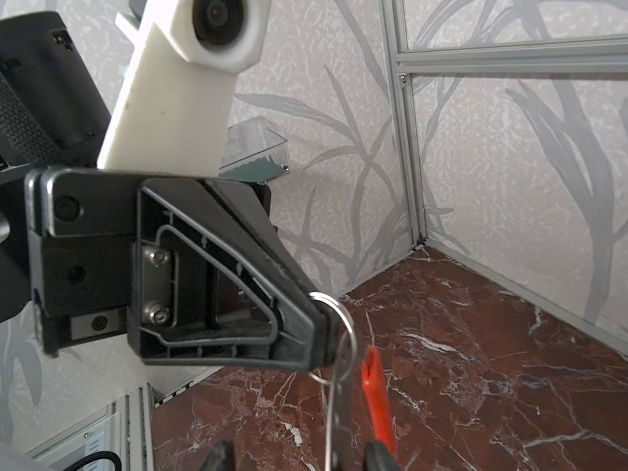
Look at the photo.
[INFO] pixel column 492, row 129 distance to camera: 631 millimetres
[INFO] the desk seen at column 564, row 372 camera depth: 535 millimetres
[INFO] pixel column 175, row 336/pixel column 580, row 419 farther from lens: pixel column 580, row 419
